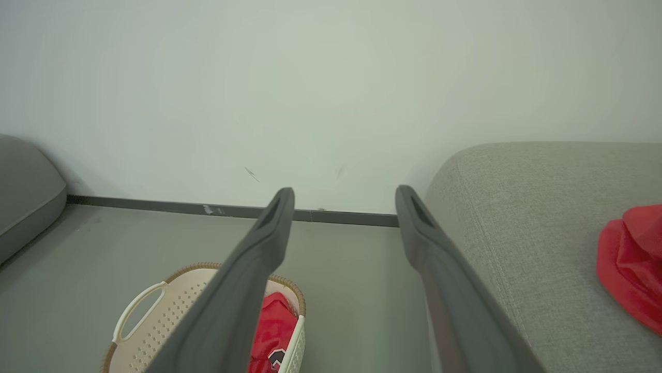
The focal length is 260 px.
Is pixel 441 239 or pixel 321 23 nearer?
pixel 441 239

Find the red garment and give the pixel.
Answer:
(628, 259)

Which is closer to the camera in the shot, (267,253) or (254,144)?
(267,253)

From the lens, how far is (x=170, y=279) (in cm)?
47.2

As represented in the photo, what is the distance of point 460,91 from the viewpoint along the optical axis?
46.5cm

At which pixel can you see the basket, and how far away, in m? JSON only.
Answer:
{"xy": [150, 320], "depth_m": 0.437}

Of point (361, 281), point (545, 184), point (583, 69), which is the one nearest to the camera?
point (545, 184)

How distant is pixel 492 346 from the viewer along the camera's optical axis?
0.05 m

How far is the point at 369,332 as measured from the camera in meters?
0.51

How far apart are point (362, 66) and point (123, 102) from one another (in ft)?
2.00

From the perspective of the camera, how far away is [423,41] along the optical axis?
16.93 inches

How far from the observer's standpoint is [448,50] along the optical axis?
43.0cm

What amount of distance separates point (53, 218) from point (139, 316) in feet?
2.02

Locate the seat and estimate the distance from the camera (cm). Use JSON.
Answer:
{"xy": [527, 218], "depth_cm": 26.2}

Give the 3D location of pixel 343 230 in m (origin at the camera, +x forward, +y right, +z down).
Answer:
(0.724, 0.032, 0.126)

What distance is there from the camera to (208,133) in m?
0.64

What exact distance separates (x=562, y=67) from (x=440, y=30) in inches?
8.26

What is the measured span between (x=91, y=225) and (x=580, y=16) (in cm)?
133.8

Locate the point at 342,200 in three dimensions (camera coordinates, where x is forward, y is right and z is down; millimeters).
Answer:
(682, 29, 38)

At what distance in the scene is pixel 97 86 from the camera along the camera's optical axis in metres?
0.62
